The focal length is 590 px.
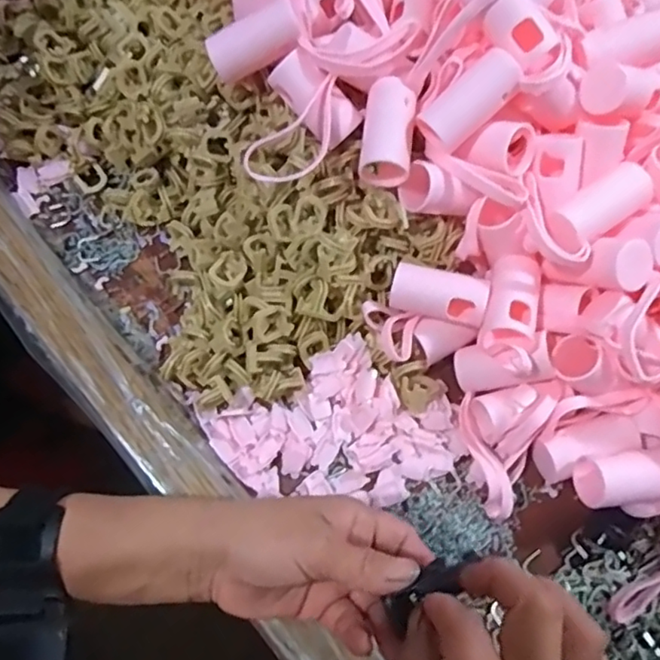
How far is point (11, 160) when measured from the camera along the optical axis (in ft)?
1.499

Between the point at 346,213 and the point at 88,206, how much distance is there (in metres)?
0.208

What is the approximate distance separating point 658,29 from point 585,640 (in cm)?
36.5

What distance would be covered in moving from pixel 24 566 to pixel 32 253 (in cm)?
22.7

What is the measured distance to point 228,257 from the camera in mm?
410

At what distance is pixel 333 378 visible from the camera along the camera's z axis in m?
0.401

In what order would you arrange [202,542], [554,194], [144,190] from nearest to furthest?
1. [202,542]
2. [554,194]
3. [144,190]

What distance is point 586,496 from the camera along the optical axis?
0.360 meters

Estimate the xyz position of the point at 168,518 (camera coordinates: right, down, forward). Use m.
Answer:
(-0.081, 0.094, 0.294)

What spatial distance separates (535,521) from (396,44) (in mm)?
319

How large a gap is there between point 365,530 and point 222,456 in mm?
120

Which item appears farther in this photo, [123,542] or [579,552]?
[579,552]

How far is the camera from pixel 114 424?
1.256 feet

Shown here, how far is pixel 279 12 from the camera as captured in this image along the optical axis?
1.181 feet

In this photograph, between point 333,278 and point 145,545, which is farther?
point 333,278

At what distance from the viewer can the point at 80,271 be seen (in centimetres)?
43.3

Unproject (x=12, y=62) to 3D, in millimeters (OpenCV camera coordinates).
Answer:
(-249, -210, 461)

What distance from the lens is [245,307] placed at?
1.314 ft

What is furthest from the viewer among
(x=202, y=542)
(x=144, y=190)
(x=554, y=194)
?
(x=144, y=190)

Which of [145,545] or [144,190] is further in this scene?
[144,190]

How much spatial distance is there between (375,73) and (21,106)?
10.78 inches

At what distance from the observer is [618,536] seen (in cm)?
36.4

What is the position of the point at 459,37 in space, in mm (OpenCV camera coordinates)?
(83, -187, 376)
